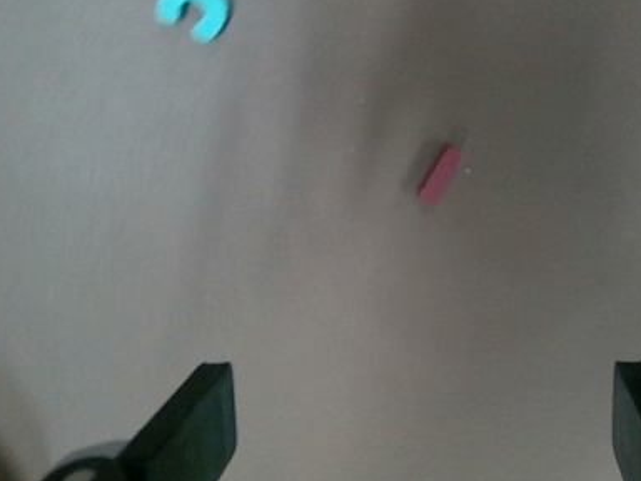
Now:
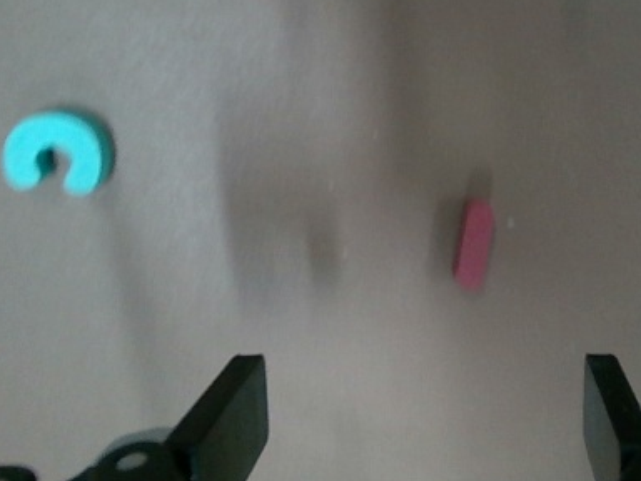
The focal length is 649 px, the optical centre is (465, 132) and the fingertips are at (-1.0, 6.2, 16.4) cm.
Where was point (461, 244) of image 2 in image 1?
[431, 173]
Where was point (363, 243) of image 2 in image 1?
[368, 147]
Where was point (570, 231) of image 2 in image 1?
[503, 190]
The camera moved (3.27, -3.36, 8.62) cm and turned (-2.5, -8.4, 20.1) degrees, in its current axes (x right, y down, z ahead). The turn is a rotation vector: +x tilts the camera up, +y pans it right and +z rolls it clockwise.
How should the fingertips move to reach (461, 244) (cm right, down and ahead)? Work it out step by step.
Same point in image 1: (431, 173)
Lens distortion: small
Corrected for the turn = (431, 173) rotated by (2.5, 8.4, -20.1) degrees = (536, 138)
Disparity in y = 138 - 244 = -106 px
Pixels from centre = 138 - 132 = 6 px
Depth = (focal length × move down - pixels from centre × move ahead) / disparity = (649 × (-3.36) - 6 × 8.62) / (-106) = (-2180.64 - 51.72) / (-106) = -2232.36 / (-106) = 21.1 cm
Right of the camera = (x - centre x) × depth / focal length = (461 - 465) × 21.1 / 649 = -0.1 cm
Down from the camera = (y - centre y) × depth / focal length = (244 - 132) × 21.1 / 649 = 3.6 cm
Offset = (right, down, depth) - fingertips = (-0.1, 3.6, 21.1) - (-1.0, 6.2, 16.4) = (0.9, -2.6, 4.7) cm
Between the fingers? no
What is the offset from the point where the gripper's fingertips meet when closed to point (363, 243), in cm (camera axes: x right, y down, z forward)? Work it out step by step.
Same point in image 1: (368, 147)
Lens distortion: small
Corrected for the turn = (368, 147) rotated by (2.5, 8.4, -20.1) degrees = (468, 135)
Disparity in y = 135 - 243 = -108 px
Pixels from centre = 135 - 132 = 3 px
Depth = (focal length × move down - pixels from centre × move ahead) / disparity = (649 × (-3.36) - 3 × 8.62) / (-108) = (-2180.64 - 25.86) / (-108) = -2206.5 / (-108) = 20.4 cm
Right of the camera = (x - centre x) × depth / focal length = (363 - 465) × 20.4 / 649 = -3.2 cm
Down from the camera = (y - centre y) × depth / focal length = (243 - 132) × 20.4 / 649 = 3.5 cm
Offset = (right, down, depth) - fingertips = (-3.2, 3.5, 20.4) - (-1.0, 6.2, 16.4) = (-2.2, -2.7, 4.0) cm
Between the fingers? no
